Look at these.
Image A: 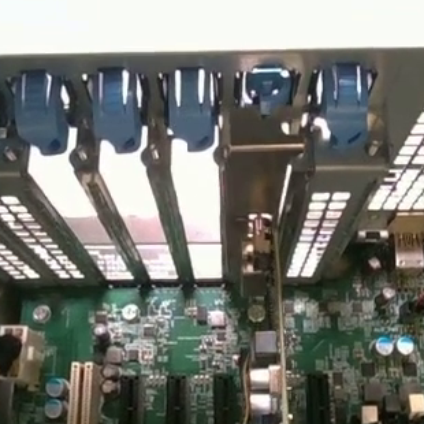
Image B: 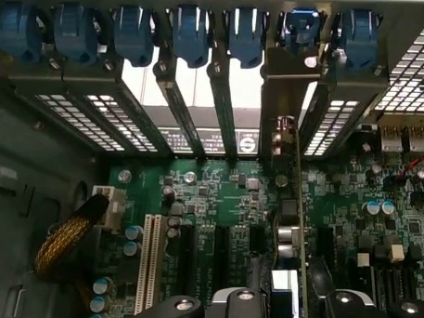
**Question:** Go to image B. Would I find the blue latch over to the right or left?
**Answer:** left

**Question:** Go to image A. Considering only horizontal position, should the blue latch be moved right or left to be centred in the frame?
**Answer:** right

